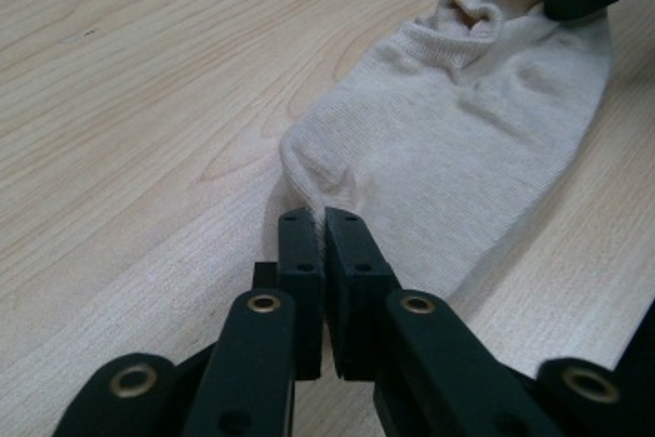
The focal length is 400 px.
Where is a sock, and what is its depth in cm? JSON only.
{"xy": [432, 148], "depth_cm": 14.4}
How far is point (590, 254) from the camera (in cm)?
13.9
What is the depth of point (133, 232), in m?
0.14
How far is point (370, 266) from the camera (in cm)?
7.8
